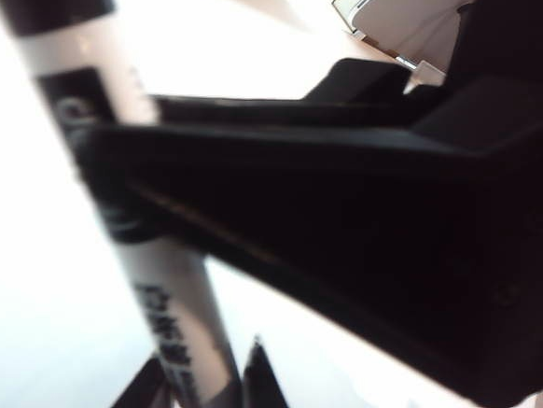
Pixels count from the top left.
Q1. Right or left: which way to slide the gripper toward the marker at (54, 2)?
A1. Left.

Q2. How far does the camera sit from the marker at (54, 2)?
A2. About 5.1 cm.

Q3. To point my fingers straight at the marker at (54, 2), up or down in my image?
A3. Up.

